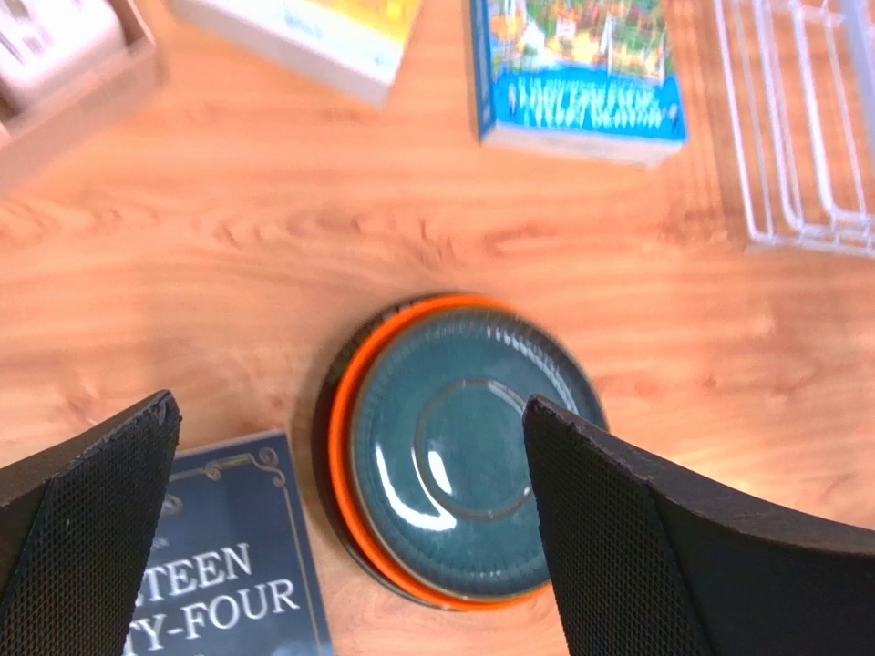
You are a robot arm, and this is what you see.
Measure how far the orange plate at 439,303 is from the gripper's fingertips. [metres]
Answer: roughly 0.166 metres
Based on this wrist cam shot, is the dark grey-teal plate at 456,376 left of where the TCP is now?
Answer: no
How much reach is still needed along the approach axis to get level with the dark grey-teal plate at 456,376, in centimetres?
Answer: roughly 9.1 centimetres
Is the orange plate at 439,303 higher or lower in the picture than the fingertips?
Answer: higher
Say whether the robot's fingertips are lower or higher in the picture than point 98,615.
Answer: higher
